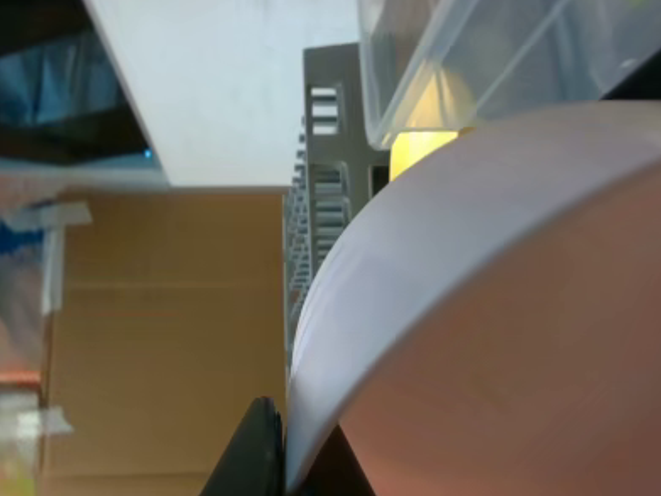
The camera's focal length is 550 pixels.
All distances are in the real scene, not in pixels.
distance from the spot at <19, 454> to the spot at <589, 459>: 122 centimeters
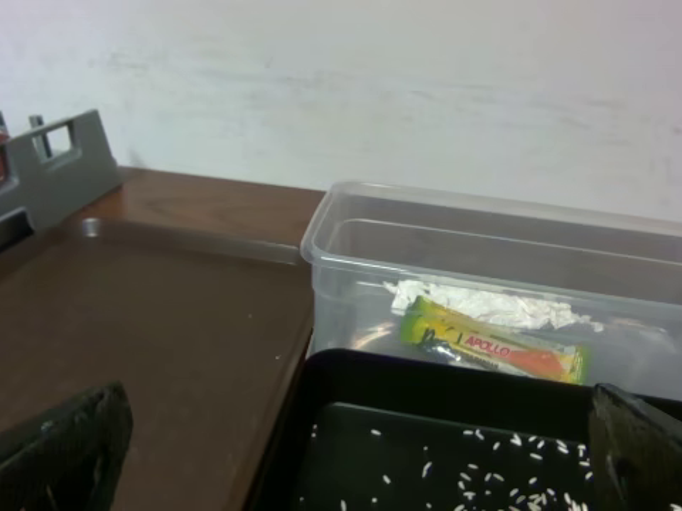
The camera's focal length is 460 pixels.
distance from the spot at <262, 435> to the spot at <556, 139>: 46 centimeters
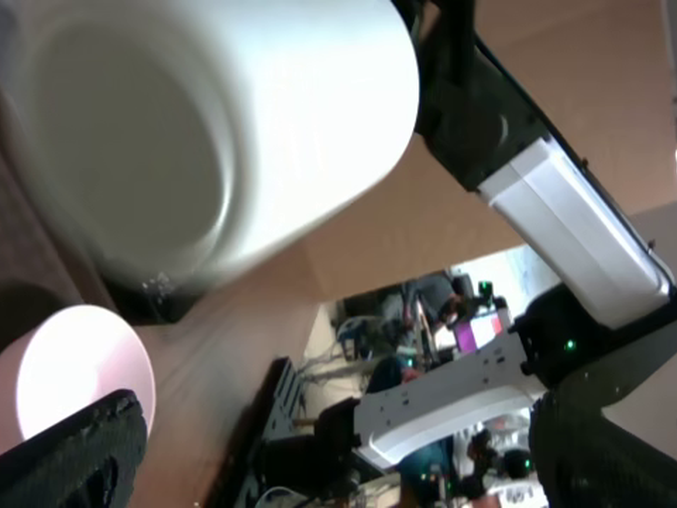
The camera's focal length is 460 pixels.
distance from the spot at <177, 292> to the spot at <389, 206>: 59 centimeters
